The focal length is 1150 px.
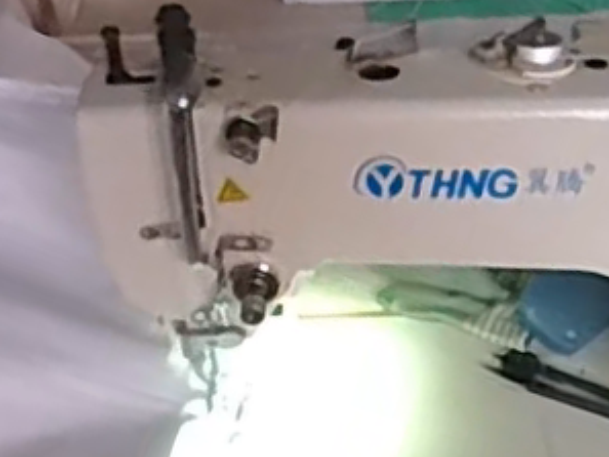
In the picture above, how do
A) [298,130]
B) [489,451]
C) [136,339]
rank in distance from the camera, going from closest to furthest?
[298,130] → [489,451] → [136,339]

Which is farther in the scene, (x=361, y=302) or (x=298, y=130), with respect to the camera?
(x=361, y=302)

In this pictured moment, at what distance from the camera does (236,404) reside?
0.73 metres

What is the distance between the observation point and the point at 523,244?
605 mm

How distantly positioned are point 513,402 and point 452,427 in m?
0.04

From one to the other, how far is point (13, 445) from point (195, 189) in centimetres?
20.3

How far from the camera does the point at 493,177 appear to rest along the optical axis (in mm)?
585

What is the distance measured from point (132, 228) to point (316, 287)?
23.1 centimetres

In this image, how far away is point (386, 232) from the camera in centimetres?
61.0

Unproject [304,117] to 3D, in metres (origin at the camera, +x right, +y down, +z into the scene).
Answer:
(0.001, -0.055, 0.575)

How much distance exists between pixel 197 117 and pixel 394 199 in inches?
4.22

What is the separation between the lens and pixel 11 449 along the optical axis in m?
0.68

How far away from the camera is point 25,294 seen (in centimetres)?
74.5

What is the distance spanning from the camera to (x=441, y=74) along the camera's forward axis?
0.61 metres

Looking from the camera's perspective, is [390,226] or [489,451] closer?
[390,226]

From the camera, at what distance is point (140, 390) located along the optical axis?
72.9 cm

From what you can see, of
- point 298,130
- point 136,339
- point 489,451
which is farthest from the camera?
point 136,339

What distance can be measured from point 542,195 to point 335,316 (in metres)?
0.25

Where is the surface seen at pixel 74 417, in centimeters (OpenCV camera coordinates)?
(-13.4, 11.2, 70.7)

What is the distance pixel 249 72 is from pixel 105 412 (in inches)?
9.49

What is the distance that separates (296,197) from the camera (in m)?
0.60

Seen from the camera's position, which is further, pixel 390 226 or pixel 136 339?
pixel 136 339

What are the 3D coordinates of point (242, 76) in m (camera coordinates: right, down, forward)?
(-0.030, -0.077, 0.597)
